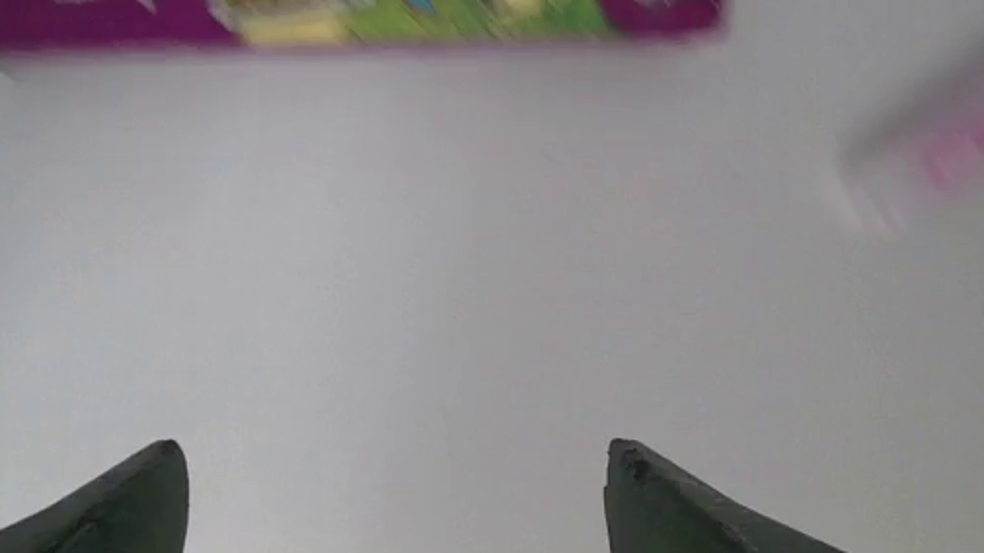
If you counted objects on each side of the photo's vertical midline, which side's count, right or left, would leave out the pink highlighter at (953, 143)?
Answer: left
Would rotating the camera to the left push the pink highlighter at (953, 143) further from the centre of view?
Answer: yes
